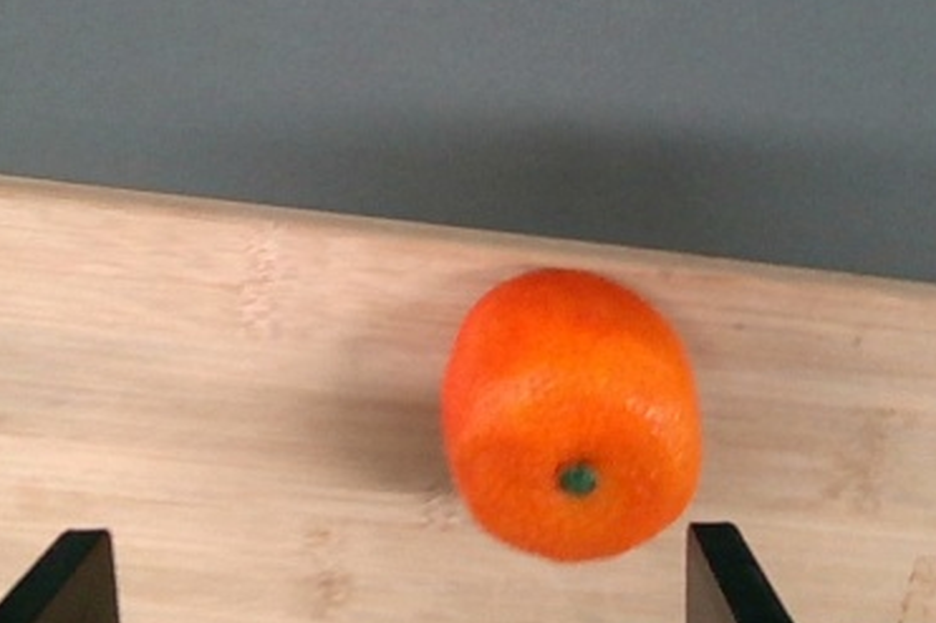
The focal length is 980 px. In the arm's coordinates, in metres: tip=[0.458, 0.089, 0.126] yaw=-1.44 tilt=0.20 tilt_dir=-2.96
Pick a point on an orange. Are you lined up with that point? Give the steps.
Orange: at (571, 412)
Spot straight below the gripper: (424, 322)
Error right in the image ≈ 0.035 m
Error up in the image ≈ 0.000 m
Image right, in the arm's axes = (cos(yaw), sin(yaw)) = (cos(-1.44), sin(-1.44)) = (0.130, -0.991)
Image up, in the arm's axes = (-sin(yaw), cos(yaw)) = (0.991, 0.130)
Move = error right × image right + error up × image up = 0.035 × (0.130, -0.991) + 0.000 × (0.991, 0.130) = (0.005, -0.035) m
New position = tip + move = (0.458, 0.089) + (0.005, -0.035) = (0.463, 0.054) m
Distance to move = √(0.005² + (-0.035)²) = 0.035 m
Lined up (within 0.02 m)? 0.035 ≥ 0.02, so no
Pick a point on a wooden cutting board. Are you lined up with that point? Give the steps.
Wooden cutting board: at (210, 440)
Spot straight below the gripper: (424, 322)
Error right in the image ≈ -0.064 m
Error up in the image ≈ -0.036 m
Image right, in the arm's axes = (cos(yaw), sin(yaw)) = (cos(-1.44), sin(-1.44)) = (0.130, -0.991)
Image up, in the arm's axes = (-sin(yaw), cos(yaw)) = (0.991, 0.130)
Move = error right × image right + error up × image up = -0.064 × (0.130, -0.991) + (-0.036) × (0.991, 0.130) = (-0.044, 0.059) m
New position = tip + move = (0.458, 0.089) + (-0.044, 0.059) = (0.414, 0.148) m
Distance to move = √((-0.044)² + 0.059²) = 0.074 m
Lined up (within 0.02 m)? 0.074 ≥ 0.02, so no
